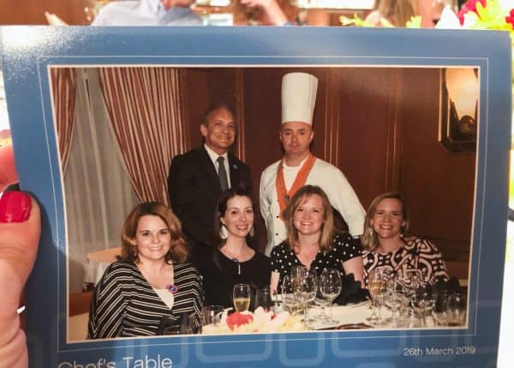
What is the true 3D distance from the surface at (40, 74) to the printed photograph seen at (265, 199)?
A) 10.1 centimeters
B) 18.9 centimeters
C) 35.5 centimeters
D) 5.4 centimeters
A
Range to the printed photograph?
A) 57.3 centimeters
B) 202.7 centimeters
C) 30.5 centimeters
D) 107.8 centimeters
C
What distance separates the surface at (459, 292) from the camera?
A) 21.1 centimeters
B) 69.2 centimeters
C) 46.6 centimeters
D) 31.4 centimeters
D
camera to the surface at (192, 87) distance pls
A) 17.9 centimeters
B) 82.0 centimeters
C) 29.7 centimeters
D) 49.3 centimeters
C
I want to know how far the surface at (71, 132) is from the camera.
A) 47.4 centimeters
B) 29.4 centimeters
B
